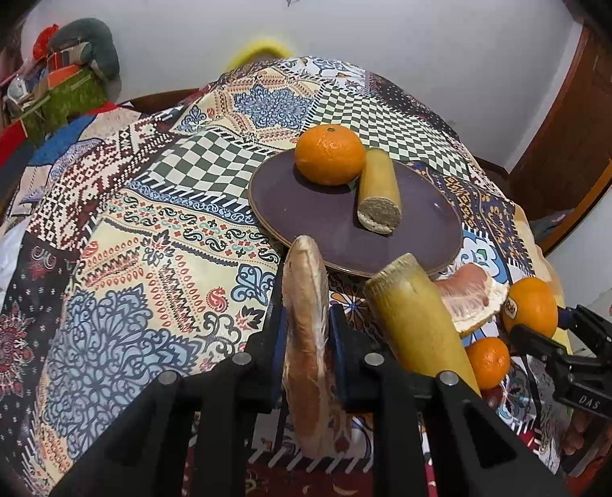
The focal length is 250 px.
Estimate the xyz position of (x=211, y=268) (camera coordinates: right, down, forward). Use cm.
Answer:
(-6.2, 1.3, 15.4)

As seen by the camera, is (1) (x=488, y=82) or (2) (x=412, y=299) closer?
(2) (x=412, y=299)

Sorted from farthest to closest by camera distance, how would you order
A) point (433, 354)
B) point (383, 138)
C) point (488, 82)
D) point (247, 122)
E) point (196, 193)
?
point (488, 82), point (383, 138), point (247, 122), point (196, 193), point (433, 354)

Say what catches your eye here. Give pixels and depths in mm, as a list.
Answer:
- patchwork-patterned cloth [157, 240]: 151 mm
- dark purple plate [309, 216]: 194 mm
- pomelo wedge [305, 312]: 106 mm
- mandarin [330, 153]: 202 mm

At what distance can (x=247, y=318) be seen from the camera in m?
0.138

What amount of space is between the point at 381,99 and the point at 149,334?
52.2 centimetres

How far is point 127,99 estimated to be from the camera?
100.1cm

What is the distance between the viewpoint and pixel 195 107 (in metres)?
0.274

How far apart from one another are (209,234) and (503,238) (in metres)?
0.314

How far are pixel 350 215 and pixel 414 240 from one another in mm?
59

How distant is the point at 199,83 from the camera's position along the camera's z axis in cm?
105.6

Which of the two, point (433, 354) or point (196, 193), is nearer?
point (433, 354)

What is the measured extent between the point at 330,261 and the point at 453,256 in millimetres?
97

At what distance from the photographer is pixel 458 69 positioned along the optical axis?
1.003m

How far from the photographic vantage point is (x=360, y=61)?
3.416ft

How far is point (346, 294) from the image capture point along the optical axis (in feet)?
0.532

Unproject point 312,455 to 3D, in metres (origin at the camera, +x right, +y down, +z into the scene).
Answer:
(0.003, 0.105, 0.092)

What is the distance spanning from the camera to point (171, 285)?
0.139m
